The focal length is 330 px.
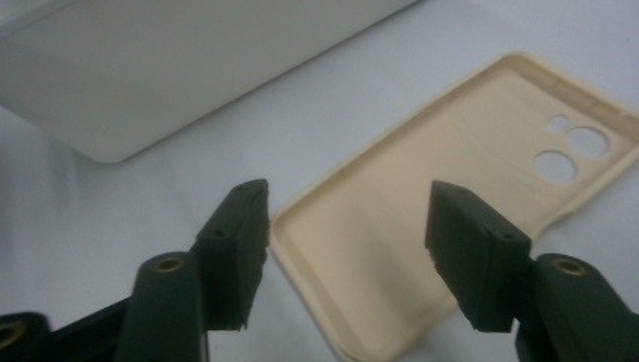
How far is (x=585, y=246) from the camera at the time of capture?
13.4 centimetres

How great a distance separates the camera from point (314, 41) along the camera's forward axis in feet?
0.659

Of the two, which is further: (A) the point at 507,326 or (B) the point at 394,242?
(B) the point at 394,242

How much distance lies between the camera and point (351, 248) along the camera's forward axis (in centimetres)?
15.4

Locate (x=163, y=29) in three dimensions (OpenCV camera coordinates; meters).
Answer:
(-0.073, -0.071, 0.152)

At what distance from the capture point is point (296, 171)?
18.1cm

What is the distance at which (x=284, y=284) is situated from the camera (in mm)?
153

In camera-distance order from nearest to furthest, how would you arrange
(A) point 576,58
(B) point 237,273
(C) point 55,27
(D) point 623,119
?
(B) point 237,273, (C) point 55,27, (D) point 623,119, (A) point 576,58

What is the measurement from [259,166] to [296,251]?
0.182 feet

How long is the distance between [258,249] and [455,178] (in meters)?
0.111

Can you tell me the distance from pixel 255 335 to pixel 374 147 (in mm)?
109

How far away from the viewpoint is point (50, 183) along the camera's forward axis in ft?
0.701

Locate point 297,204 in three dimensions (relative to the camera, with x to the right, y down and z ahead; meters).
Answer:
(-0.011, 0.012, 0.169)

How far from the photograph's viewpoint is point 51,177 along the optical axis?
0.216 meters

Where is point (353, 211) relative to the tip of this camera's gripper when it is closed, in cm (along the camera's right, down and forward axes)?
(0.8, 0.9, 5.0)

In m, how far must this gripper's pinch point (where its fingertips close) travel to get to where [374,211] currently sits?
0.052

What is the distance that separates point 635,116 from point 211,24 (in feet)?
0.686

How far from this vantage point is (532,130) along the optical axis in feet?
0.534

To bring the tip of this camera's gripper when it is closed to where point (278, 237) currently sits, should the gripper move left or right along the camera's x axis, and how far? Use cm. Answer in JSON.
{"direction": "left", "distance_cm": 2.9}

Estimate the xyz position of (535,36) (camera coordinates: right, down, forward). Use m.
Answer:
(0.127, -0.085, 0.191)

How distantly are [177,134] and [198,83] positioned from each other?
4.4 centimetres

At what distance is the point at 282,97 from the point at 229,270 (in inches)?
6.12

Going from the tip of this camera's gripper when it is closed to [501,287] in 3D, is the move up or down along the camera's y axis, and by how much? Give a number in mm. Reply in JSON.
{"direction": "down", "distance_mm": 17}

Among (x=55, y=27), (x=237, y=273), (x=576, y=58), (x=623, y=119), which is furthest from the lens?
(x=576, y=58)

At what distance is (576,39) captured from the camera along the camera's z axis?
7.24 inches

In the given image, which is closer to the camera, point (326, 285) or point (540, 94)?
point (326, 285)

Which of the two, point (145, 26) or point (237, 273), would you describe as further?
point (145, 26)
